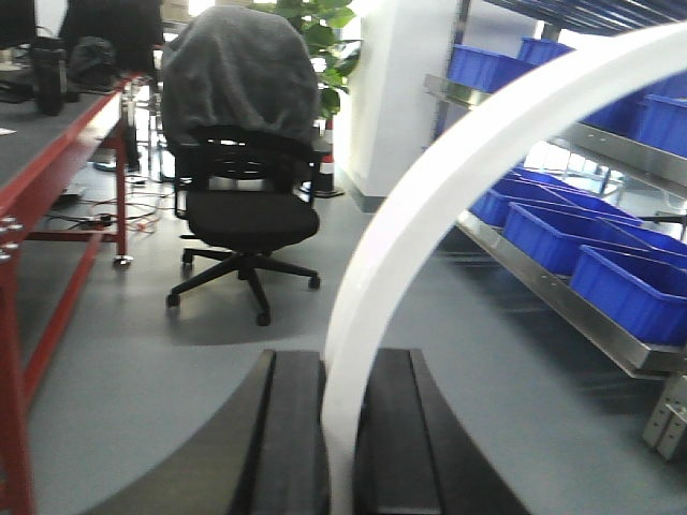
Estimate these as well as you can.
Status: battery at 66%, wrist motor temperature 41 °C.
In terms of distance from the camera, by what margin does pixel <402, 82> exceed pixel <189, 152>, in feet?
Approx. 3.5 ft.
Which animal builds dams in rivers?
Beavers build dams in rivers.
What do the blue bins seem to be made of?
They seem to be made of plastic.
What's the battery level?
66%
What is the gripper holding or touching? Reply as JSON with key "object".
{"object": "white curved strip or tube"}
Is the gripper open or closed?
The gripper looks closed, with its black fingers close together.
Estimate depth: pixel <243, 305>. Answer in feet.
Approx. 7.3 ft.
